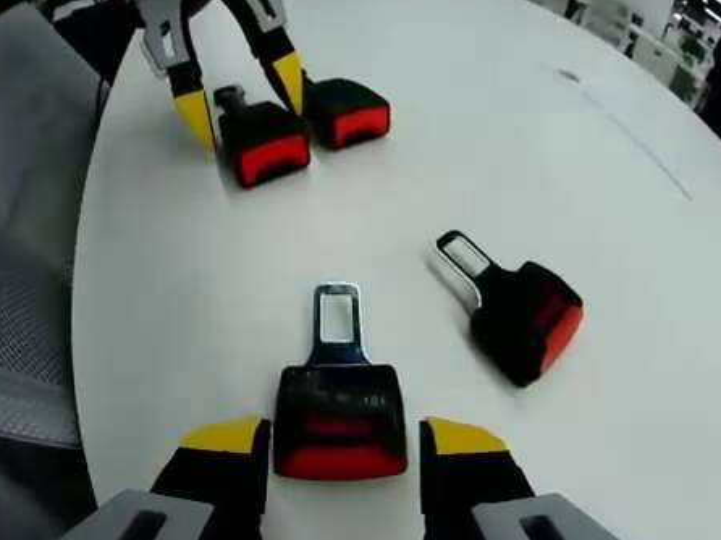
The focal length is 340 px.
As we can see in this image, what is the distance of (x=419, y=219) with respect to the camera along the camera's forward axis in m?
0.207

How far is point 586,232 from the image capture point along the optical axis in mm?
215

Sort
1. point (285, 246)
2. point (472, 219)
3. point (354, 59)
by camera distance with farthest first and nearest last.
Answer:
point (354, 59) → point (472, 219) → point (285, 246)

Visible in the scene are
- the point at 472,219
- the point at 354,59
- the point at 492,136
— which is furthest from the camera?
the point at 354,59

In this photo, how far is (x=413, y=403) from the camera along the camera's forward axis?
0.148 m

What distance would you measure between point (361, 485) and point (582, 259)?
19.5 cm

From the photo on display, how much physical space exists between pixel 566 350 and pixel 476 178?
134mm

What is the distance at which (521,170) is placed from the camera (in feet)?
0.801

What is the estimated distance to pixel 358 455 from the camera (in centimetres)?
11.2

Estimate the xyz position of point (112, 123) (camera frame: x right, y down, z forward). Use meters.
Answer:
(-0.255, -0.151, 0.263)

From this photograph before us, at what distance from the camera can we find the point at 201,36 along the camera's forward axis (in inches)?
15.69

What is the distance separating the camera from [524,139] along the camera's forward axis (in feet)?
0.884

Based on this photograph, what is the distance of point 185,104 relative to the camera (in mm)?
184

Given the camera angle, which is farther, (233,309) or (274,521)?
(233,309)

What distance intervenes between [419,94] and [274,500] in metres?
0.333

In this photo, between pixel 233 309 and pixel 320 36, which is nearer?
pixel 233 309

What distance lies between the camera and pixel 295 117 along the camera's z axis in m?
0.216

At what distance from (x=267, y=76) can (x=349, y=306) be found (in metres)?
0.174

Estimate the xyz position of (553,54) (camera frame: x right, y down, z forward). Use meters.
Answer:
(0.358, -0.377, 0.452)

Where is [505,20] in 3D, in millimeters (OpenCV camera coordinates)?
(329, -531, 549)

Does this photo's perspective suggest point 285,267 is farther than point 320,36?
No

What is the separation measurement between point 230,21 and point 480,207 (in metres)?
0.530

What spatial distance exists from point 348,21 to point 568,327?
0.510m
